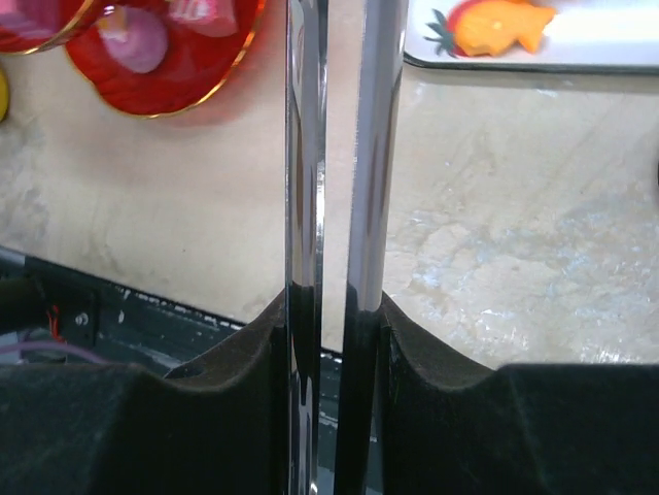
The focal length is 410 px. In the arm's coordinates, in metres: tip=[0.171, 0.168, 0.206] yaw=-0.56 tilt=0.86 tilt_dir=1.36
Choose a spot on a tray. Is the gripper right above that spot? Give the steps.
Tray: pixel (593, 35)
Spot straight below the gripper: (423, 250)
Error right in the image ≈ 0.110 m
Error up in the image ≈ 0.146 m
Image right, in the arm's axes = (cos(yaw), sin(yaw)) = (cos(-0.56), sin(-0.56)) = (0.847, -0.531)
Image up, in the arm's axes = (-sin(yaw), cos(yaw)) = (0.531, 0.847)
Move = error right × image right + error up × image up = 0.110 × (0.847, -0.531) + 0.146 × (0.531, 0.847) = (0.171, 0.065) m
Target = tip + move = (0.171, 0.168) + (0.171, 0.065) = (0.342, 0.233) m
Distance to move = √(0.171² + 0.065²) = 0.183 m
Lined up (within 0.02 m)? 0.183 ≥ 0.02, so no
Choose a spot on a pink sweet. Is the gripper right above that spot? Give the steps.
Pink sweet: pixel (209, 18)
Spot straight below the gripper: (423, 250)
Error right in the image ≈ -0.166 m
Error up in the image ≈ 0.188 m
Image right, in the arm's axes = (cos(yaw), sin(yaw)) = (cos(-0.56), sin(-0.56)) = (0.847, -0.531)
Image up, in the arm's axes = (-sin(yaw), cos(yaw)) = (0.531, 0.847)
Move = error right × image right + error up × image up = -0.166 × (0.847, -0.531) + 0.188 × (0.531, 0.847) = (-0.041, 0.247) m
Target = tip + move = (0.171, 0.168) + (-0.041, 0.247) = (0.130, 0.415) m
Distance to move = √((-0.041)² + 0.247²) = 0.250 m
Lined up (within 0.02 m)? 0.250 ≥ 0.02, so no
